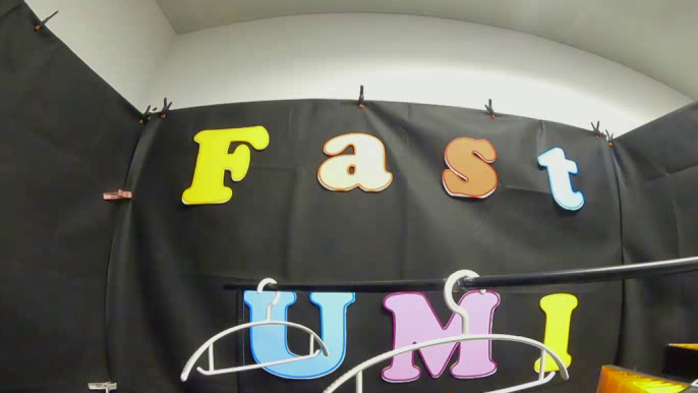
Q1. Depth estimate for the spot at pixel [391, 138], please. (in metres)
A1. 1.090

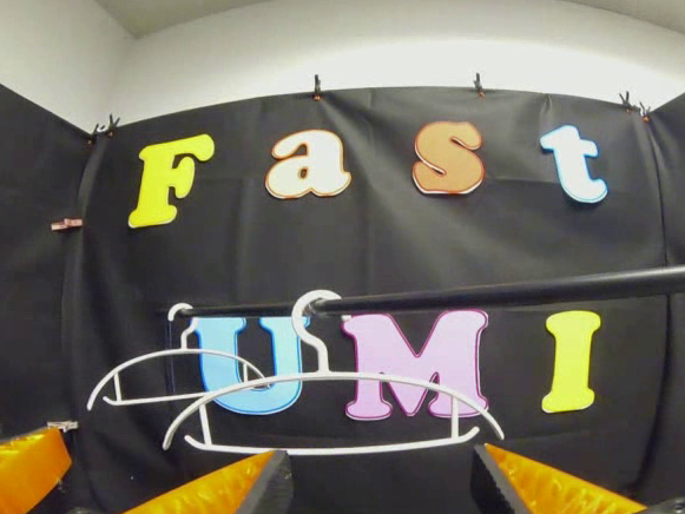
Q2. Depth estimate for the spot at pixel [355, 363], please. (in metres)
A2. 0.858

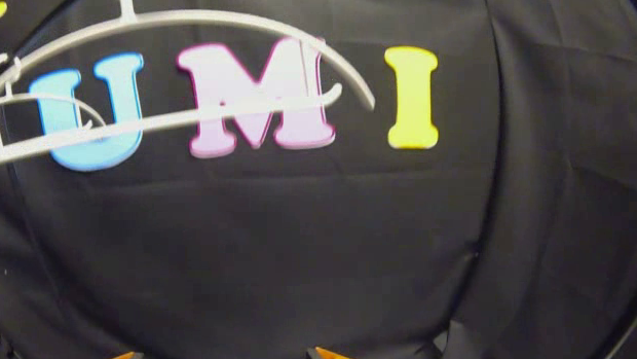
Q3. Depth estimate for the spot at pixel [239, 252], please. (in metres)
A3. 0.804

